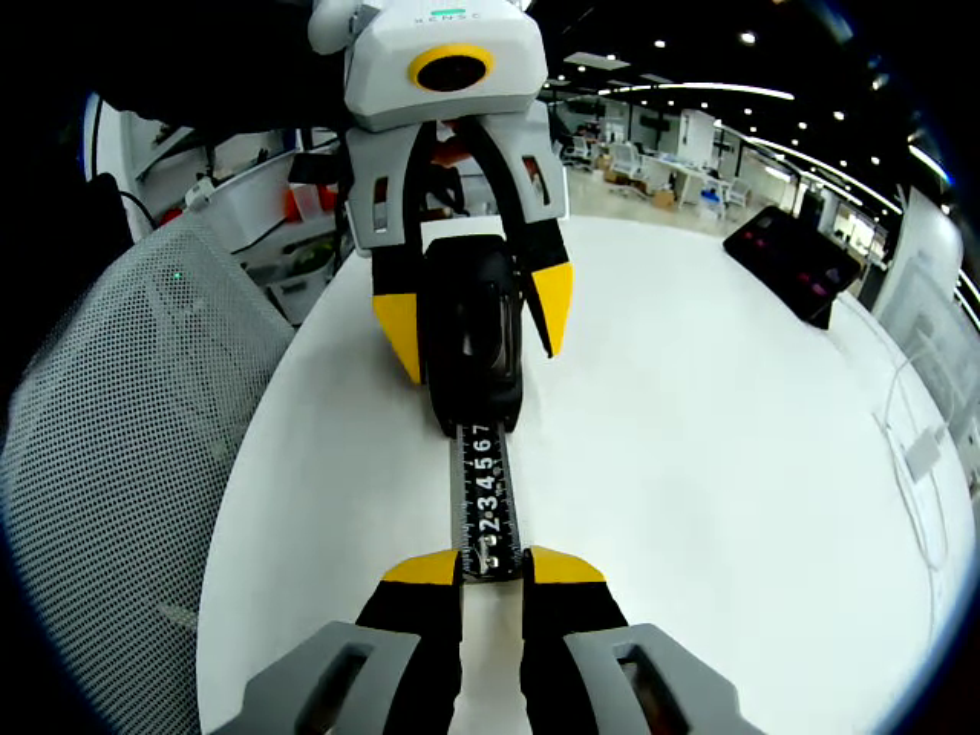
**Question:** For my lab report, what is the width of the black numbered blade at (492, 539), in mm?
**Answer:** 21 millimetres wide.

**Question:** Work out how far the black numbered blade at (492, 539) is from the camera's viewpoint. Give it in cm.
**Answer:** 11.8 centimetres.

